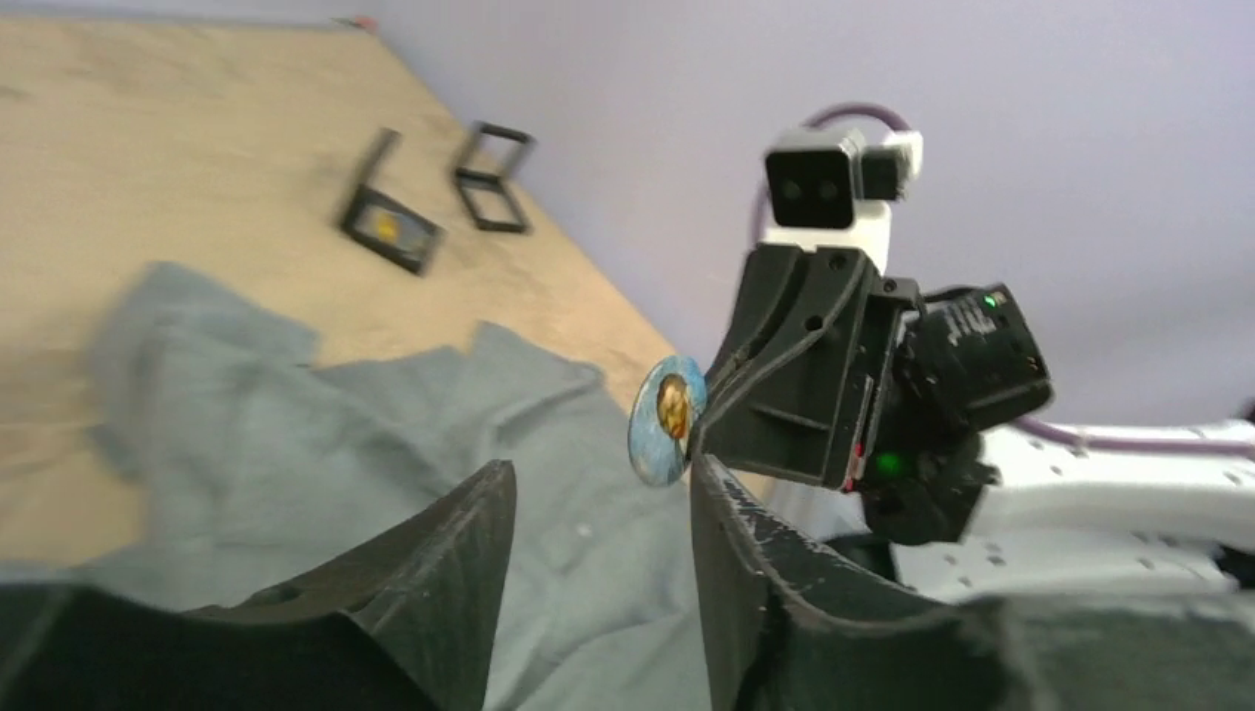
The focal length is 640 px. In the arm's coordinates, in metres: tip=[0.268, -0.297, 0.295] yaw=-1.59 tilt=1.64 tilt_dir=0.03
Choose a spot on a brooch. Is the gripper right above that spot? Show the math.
Brooch: at (668, 419)
Where the gripper would land: below the image
Gap right in the image ≈ 0.033 m
Gap up in the image ≈ 0.046 m
Image right, in the arm's axes = (cos(yaw), sin(yaw)) = (cos(-1.59), sin(-1.59)) = (-0.019, -1.000)
Image up, in the arm's axes = (-sin(yaw), cos(yaw)) = (1.000, -0.019)
Move = gap right × image right + gap up × image up = 0.033 × (-0.019, -1.000) + 0.046 × (1.000, -0.019) = (0.045, -0.034) m
New position = tip + move = (0.268, -0.297) + (0.045, -0.034) = (0.313, -0.331) m
Length of the move = √(0.045² + (-0.034)²) = 0.056 m
Lined up (within 0.02 m)? 0.056 ≥ 0.02, so no
